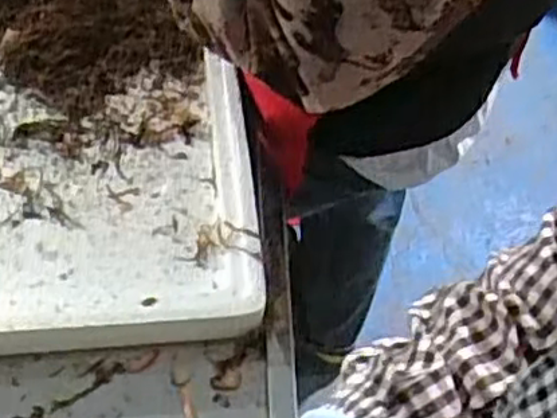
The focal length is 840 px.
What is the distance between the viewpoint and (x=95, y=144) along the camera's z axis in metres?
0.707

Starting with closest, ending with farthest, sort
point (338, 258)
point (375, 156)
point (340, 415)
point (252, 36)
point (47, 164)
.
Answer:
point (340, 415)
point (252, 36)
point (47, 164)
point (375, 156)
point (338, 258)

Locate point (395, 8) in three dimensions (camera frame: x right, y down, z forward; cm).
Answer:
(6.2, -10.7, 46.0)

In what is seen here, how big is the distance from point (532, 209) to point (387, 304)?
330 millimetres

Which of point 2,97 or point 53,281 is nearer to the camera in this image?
point 53,281

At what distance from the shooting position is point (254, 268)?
2.011ft

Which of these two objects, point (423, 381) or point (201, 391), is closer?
point (423, 381)

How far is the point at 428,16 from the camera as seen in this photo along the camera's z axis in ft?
1.540

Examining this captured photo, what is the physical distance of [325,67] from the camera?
0.498 metres

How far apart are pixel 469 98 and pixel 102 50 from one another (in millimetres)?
327

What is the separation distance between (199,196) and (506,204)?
1097 millimetres

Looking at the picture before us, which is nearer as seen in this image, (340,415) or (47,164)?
(340,415)

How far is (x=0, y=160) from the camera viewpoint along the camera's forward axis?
2.272 ft

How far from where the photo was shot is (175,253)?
0.652 m

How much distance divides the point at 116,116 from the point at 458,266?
1032mm

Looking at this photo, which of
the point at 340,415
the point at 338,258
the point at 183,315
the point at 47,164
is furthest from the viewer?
the point at 338,258

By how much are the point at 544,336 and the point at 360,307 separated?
97.4cm

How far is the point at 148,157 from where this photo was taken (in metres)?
0.697

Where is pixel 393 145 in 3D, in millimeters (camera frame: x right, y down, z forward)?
(101, -56, 760)

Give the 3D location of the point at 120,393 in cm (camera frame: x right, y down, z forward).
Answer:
(-11.6, 13.4, 60.8)

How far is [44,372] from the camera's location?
615 millimetres

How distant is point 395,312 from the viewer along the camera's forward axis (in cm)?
160.4

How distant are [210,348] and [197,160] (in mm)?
163
